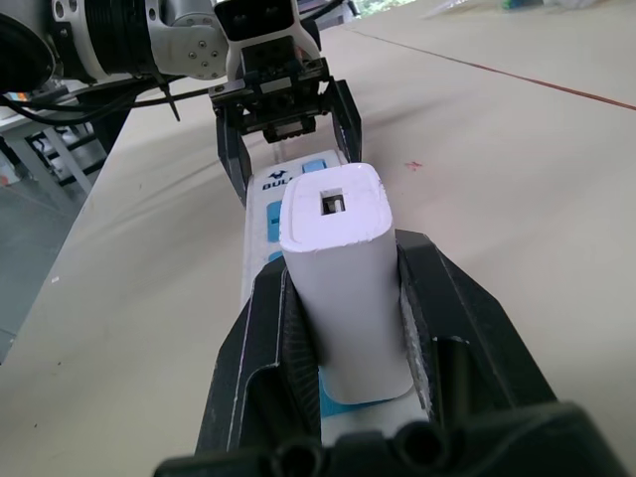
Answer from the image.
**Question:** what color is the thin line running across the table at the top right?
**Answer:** red

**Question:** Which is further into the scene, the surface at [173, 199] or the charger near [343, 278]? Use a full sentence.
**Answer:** Ranking the surface at [173, 199] and the charger near [343, 278] by depth, the farther comes out as the surface at [173, 199].

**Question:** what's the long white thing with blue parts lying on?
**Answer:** a beige tabletop

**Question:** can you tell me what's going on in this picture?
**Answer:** a black gripper holds a small white charger above a white and blue power strip on a table, while another robot arm's gripper is at the far end of the strip.

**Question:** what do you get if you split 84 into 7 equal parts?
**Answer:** each part is 12.

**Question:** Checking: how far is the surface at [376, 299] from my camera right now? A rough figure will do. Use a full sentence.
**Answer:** The surface at [376, 299] appears at a camera distance of 0.08 m.

